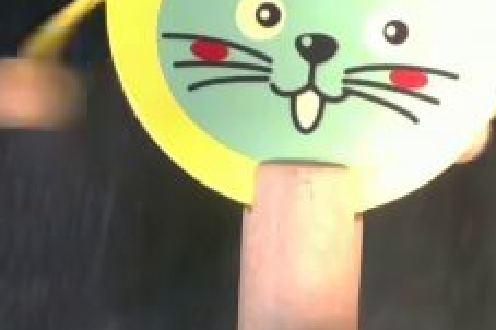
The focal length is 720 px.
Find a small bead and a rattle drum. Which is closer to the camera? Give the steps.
Small bead: pixel (9, 92), depth ≈ 24.7 cm
Rattle drum: pixel (315, 5), depth ≈ 7.6 cm
Comparison: 7.6 < 24.7
Answer: rattle drum
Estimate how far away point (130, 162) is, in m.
0.25
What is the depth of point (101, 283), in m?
0.24
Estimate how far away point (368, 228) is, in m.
0.26
